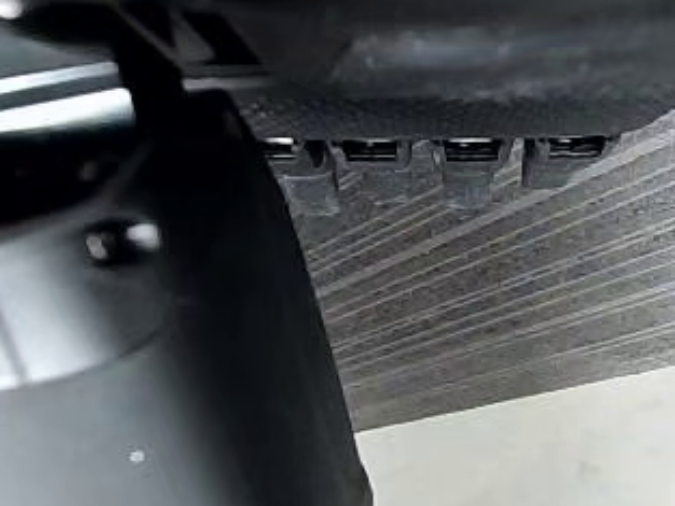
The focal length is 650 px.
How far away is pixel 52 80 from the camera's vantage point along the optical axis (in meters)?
0.055

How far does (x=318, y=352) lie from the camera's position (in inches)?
2.77

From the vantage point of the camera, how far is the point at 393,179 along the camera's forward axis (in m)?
0.124

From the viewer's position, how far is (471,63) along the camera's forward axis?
2.20 inches

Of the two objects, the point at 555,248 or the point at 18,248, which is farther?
the point at 555,248

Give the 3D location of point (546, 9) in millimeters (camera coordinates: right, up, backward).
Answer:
(15, 17, -46)

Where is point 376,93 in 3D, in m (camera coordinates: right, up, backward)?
(0.004, 0.016, -0.068)

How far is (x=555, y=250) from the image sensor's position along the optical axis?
0.715m

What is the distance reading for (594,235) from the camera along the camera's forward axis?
0.681m

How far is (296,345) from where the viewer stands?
62 millimetres

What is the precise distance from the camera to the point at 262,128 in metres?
0.085

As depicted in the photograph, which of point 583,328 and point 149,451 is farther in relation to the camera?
point 583,328

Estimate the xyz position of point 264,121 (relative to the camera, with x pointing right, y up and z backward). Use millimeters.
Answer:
(-8, 15, -82)

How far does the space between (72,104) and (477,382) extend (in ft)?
2.899

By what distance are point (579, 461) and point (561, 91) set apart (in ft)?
2.033

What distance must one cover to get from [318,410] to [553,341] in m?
0.773

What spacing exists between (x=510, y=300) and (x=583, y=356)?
118 millimetres

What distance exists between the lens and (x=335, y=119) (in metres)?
0.079

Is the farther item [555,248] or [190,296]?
[555,248]

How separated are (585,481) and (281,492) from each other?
604mm
